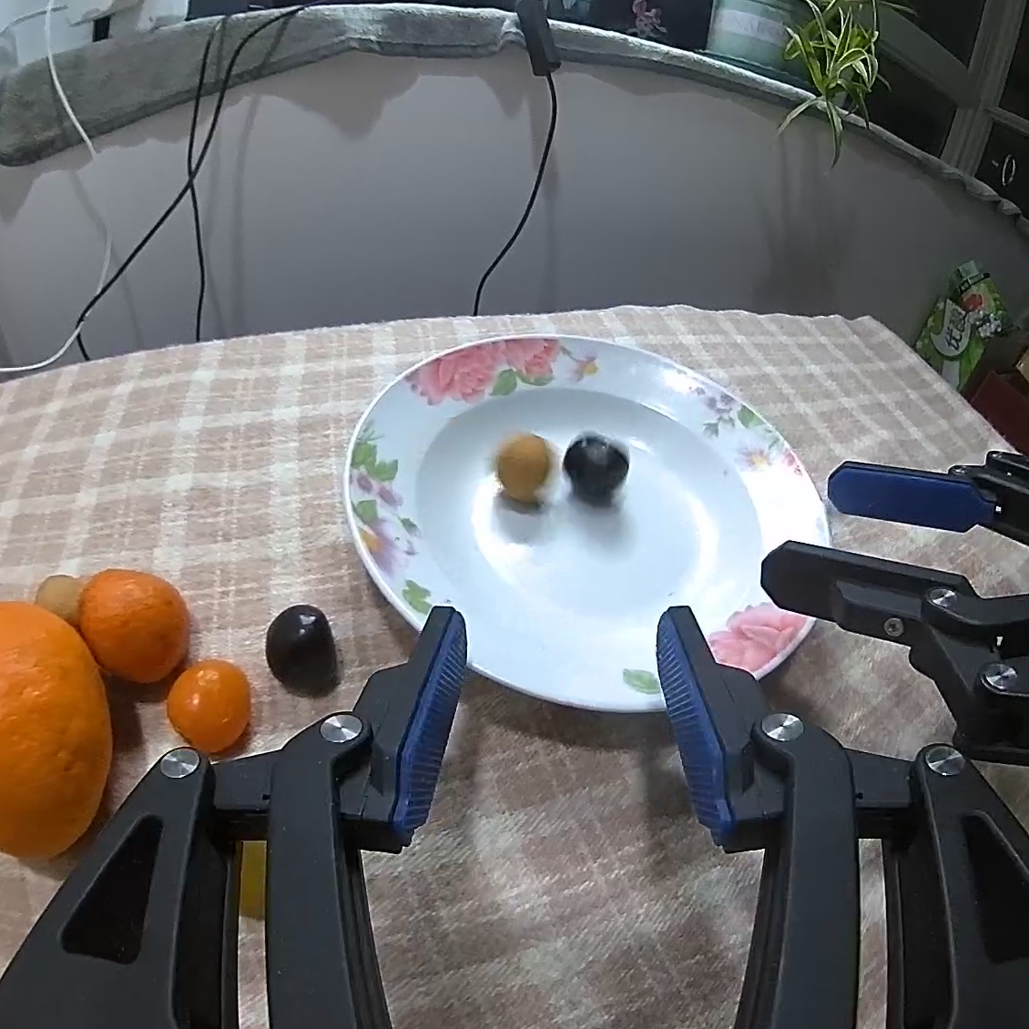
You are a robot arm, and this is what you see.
Of the white flowered plate and the tiny orange fruit at pixel [210, 692], the one with the larger depth is the white flowered plate.
In camera coordinates, the dark fruit at pixel [301, 659] has a depth of 0.144 meters.
Side to side, the width of the small black wrinkled fruit at pixel [596, 462] is about 0.025 meters.
